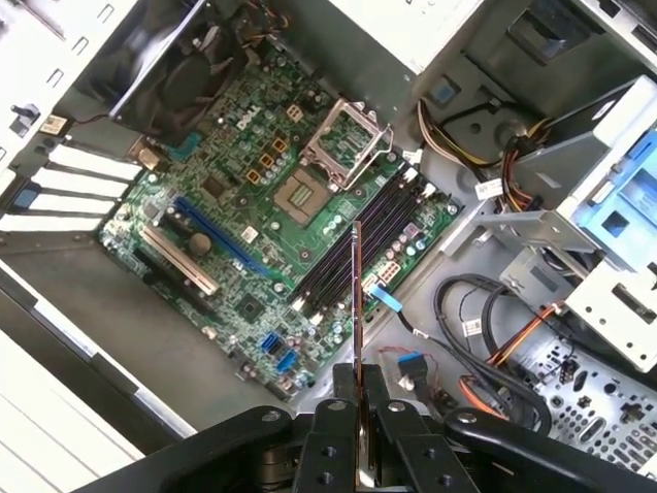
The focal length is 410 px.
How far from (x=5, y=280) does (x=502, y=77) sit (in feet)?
1.299

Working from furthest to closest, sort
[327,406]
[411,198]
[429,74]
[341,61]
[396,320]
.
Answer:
[396,320] > [411,198] > [341,61] > [429,74] > [327,406]

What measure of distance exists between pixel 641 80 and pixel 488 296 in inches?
8.27

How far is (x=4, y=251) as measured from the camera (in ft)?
0.916

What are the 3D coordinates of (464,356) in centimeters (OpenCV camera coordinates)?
(12.1, 9.7, 35.9)

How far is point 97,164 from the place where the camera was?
31.5 centimetres

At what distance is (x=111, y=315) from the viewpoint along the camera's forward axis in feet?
1.016

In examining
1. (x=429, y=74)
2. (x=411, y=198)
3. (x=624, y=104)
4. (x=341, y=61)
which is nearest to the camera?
(x=624, y=104)

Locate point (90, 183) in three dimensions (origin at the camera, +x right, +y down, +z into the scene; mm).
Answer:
(-191, -51, 325)

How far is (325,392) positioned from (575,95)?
319mm

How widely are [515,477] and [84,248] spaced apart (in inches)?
14.98

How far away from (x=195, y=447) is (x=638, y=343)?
0.239m

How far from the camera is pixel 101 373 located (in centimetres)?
22.9

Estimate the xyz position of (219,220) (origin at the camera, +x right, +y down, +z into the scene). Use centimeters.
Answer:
(-10.1, -2.4, 37.8)

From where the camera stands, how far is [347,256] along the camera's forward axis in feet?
1.201

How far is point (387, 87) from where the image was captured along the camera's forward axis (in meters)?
0.274

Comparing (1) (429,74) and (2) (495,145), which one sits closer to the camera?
(1) (429,74)

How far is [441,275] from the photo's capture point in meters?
0.384

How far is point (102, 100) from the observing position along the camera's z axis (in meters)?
0.238

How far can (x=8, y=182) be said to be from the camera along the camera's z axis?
0.246m

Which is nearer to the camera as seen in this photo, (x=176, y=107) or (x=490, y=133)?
(x=176, y=107)

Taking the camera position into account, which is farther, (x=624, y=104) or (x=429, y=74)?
(x=429, y=74)

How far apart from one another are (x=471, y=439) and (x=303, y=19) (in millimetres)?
278
